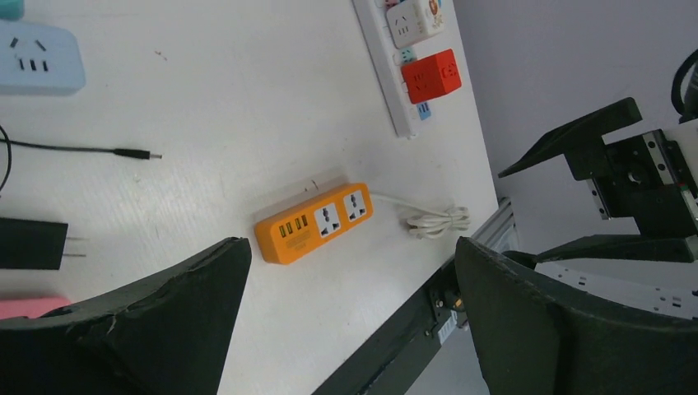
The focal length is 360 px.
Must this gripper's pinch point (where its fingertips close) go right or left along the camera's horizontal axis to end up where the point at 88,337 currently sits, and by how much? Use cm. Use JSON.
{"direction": "left", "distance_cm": 4.5}

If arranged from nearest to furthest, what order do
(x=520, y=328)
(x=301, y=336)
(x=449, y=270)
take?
1. (x=520, y=328)
2. (x=301, y=336)
3. (x=449, y=270)

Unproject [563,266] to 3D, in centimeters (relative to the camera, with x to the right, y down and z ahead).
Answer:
(21.5, 6.8, 36.5)

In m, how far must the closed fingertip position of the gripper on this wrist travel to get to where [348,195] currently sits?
0.305

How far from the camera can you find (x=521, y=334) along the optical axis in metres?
0.088

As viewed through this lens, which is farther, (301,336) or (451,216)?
(451,216)

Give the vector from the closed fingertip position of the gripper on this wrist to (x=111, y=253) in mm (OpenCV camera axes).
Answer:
(-204, 27, 150)

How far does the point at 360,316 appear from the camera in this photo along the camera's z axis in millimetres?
496

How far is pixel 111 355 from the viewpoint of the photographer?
6.7cm

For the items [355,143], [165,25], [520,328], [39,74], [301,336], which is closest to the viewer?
[520,328]

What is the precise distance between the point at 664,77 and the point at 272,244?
0.710 meters

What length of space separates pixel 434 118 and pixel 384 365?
16.94 inches

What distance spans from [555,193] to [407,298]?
46.9cm

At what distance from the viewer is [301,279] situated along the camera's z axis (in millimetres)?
432

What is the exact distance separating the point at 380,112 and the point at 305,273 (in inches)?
10.73

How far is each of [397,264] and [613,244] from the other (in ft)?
0.971

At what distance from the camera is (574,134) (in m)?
0.321

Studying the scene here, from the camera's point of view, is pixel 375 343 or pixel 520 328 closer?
pixel 520 328

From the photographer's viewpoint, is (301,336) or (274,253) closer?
(274,253)

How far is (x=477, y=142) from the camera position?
0.778 m

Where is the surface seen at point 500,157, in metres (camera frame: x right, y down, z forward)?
(0.344, -0.101, 0.845)

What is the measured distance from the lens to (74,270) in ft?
0.922

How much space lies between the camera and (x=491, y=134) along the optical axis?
0.835 m

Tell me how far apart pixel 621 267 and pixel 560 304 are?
34.3 centimetres

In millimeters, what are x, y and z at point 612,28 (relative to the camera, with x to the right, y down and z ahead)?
(456, -304, 623)

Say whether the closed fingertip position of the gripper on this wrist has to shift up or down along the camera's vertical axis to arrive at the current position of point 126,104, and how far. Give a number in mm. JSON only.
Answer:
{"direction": "up", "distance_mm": 104}

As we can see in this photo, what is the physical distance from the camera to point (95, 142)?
29.6cm
